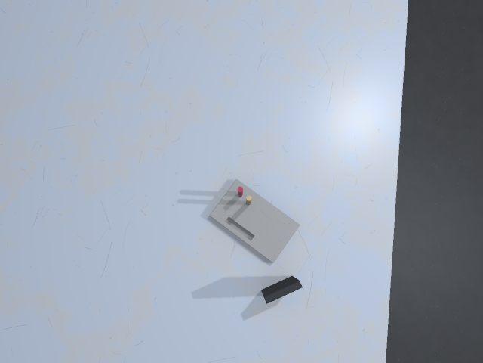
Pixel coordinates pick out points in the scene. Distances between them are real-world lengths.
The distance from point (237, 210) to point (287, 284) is 106 mm.
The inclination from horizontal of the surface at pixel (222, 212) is 0°.
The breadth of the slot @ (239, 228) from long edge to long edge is 8 mm.
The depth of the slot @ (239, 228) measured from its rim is 6 mm.
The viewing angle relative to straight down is 10°.
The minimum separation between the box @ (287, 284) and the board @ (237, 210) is 23 mm.
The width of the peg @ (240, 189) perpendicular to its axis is 6 mm.
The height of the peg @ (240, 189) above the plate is 39 mm.
